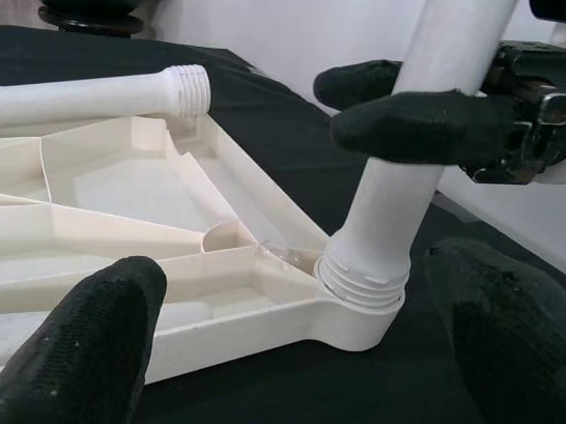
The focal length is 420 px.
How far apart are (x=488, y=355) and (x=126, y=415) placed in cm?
6.5

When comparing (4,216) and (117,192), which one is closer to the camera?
(4,216)

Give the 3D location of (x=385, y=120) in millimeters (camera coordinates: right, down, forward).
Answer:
(38, -34, 159)

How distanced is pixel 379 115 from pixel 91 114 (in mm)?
304

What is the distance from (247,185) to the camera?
0.379 meters

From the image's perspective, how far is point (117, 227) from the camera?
262 millimetres

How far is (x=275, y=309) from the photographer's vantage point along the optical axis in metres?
0.223

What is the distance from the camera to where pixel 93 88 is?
0.375 m

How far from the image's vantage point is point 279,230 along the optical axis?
33.6 cm

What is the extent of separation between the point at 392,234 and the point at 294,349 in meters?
0.085

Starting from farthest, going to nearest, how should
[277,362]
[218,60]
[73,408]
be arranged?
[218,60] → [277,362] → [73,408]

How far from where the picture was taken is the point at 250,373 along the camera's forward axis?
21.7 cm

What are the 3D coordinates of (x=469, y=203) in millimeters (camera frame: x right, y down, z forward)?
(219, -9, 505)

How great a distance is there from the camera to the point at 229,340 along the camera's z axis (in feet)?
0.705

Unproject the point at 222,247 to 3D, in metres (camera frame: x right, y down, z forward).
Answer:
(-0.041, 0.024, 0.279)

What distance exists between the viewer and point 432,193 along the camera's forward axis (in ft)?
0.711

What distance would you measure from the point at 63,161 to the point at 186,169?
10.1 centimetres

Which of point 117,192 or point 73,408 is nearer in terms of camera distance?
point 73,408

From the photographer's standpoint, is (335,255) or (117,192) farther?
(117,192)

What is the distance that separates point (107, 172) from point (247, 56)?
1.916ft

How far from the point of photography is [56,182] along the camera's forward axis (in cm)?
31.8

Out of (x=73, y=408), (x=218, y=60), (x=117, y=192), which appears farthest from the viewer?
(x=218, y=60)
